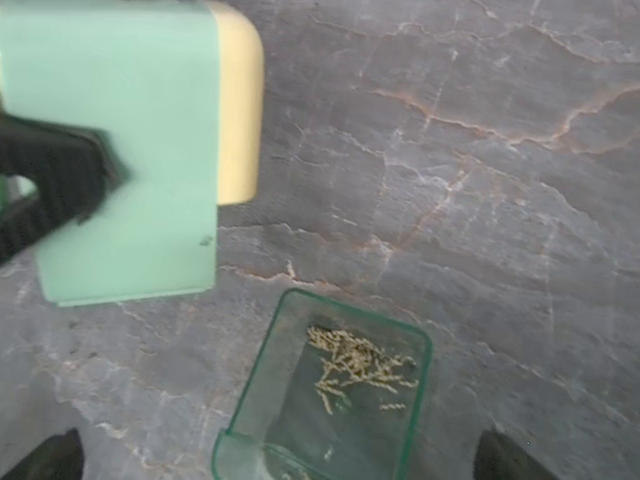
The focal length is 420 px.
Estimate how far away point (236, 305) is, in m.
0.18
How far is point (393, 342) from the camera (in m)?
0.15
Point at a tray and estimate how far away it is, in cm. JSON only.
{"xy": [268, 408], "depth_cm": 16.0}
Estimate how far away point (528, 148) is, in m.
0.17
